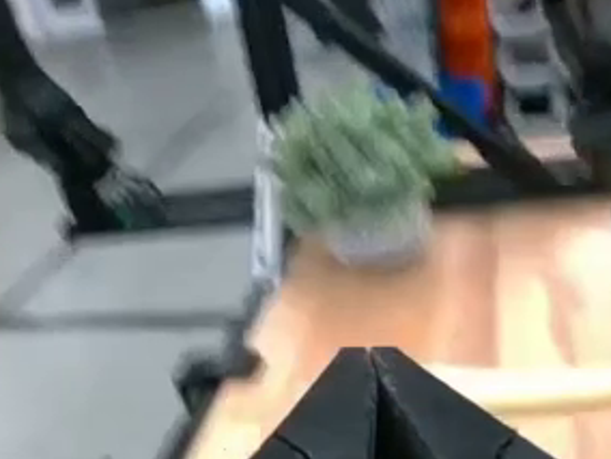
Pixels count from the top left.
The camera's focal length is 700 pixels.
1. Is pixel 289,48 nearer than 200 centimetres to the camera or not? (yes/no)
Yes.
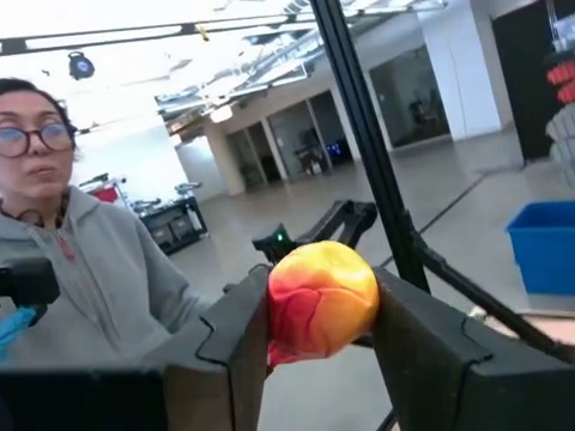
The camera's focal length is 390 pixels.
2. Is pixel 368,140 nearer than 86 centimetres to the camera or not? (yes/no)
Yes.
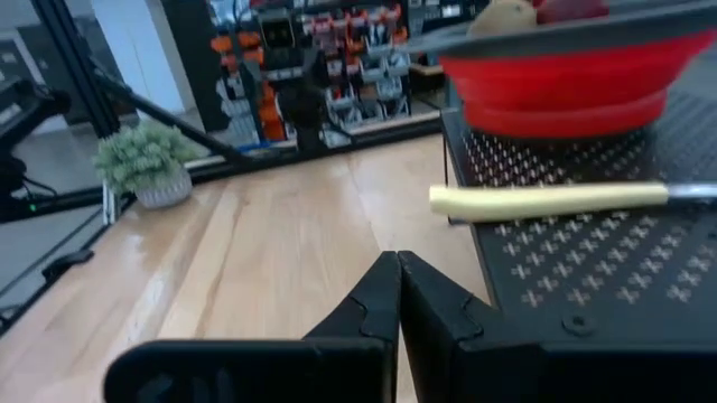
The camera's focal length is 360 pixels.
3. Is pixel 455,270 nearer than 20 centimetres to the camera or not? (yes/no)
No.
